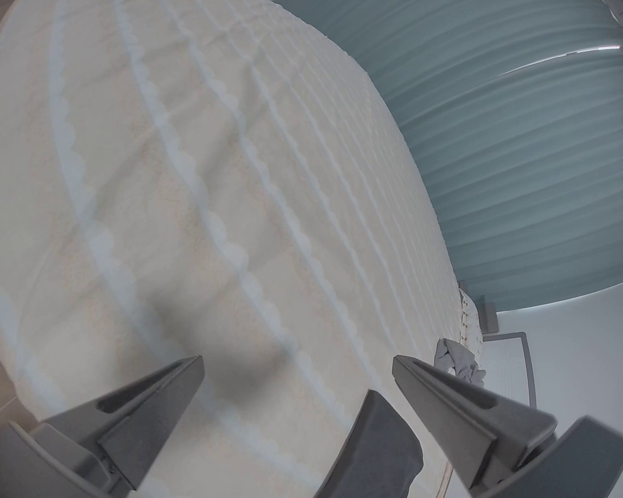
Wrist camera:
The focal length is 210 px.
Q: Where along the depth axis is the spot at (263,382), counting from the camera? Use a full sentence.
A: The camera's distance to the spot at (263,382) comes out to 0.14 meters.
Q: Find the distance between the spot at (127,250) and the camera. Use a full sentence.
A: The estimated depth of the spot at (127,250) from the camera is 0.10 meters.
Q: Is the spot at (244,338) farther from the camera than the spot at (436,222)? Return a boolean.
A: false
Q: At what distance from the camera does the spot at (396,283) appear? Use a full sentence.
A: Along the camera's viewing axis, the spot at (396,283) is 0.37 meters out.
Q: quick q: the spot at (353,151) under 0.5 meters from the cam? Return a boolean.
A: true
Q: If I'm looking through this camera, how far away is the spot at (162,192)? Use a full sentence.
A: From where the picture was taken, the spot at (162,192) is about 0.12 meters away.
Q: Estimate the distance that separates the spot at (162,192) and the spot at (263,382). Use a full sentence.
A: The spot at (162,192) and the spot at (263,382) are 0.16 meters apart.
